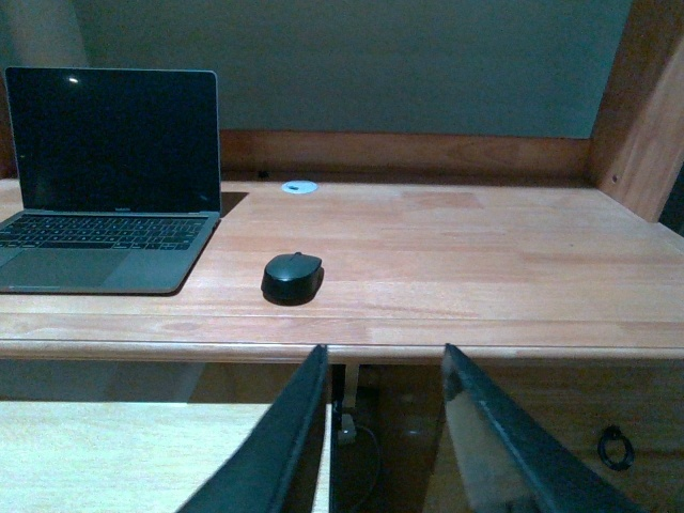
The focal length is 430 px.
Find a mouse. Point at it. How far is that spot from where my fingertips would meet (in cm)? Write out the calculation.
Where the fingertips would meet: at (375, 357), depth ≈ 10.0 cm
Mouse: at (293, 277), depth ≈ 44.6 cm
Ahead = object depth − fingertip depth = 44.6 − 10.0 = 34.6 cm
Right of the fingertips ≈ -5.9 cm
Down from the fingertips ≈ -0.6 cm
Straight-line distance = √(ahead² + right² + down²) = √(34.6² + (-5.9)² + (-0.6)²) = 35.1 cm
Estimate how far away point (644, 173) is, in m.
0.673
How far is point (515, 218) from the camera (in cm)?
66.3
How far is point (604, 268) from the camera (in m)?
0.533
